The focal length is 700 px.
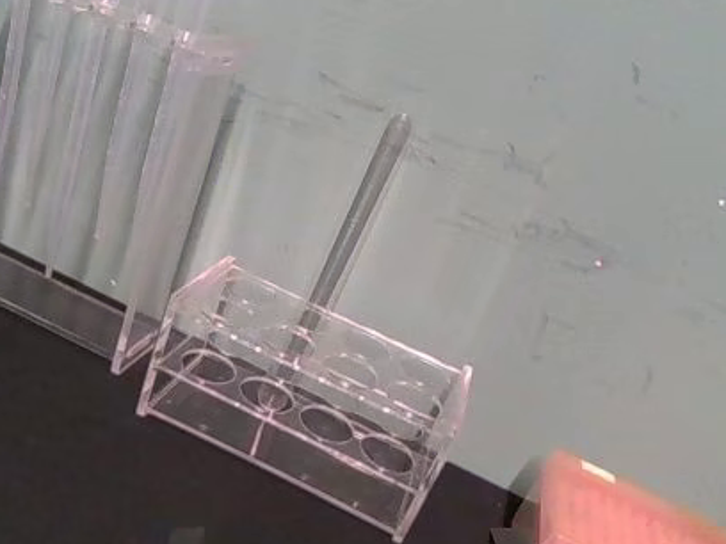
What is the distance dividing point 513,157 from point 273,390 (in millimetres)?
187

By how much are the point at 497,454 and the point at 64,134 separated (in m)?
0.331

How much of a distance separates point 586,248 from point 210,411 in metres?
0.221

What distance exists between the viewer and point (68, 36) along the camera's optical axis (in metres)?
0.403

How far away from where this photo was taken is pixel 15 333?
38.0cm

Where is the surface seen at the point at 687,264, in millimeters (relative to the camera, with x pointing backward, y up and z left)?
(-372, 3, -166)

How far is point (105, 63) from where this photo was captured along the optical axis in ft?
1.319

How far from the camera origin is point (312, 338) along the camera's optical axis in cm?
42.1

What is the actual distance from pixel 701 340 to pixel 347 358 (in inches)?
7.59

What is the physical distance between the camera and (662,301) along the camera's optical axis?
38.1 centimetres

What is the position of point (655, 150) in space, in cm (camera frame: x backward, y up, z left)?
(-36.1, 6.0, -14.4)

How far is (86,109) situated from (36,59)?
1.63 inches

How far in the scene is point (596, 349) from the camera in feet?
1.298

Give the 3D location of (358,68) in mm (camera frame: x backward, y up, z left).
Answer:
(-381, 108, 3)

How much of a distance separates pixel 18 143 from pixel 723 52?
398 millimetres

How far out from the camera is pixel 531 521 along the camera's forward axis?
14.15 inches

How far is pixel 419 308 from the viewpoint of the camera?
1.351 feet

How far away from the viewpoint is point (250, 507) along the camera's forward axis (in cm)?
33.0
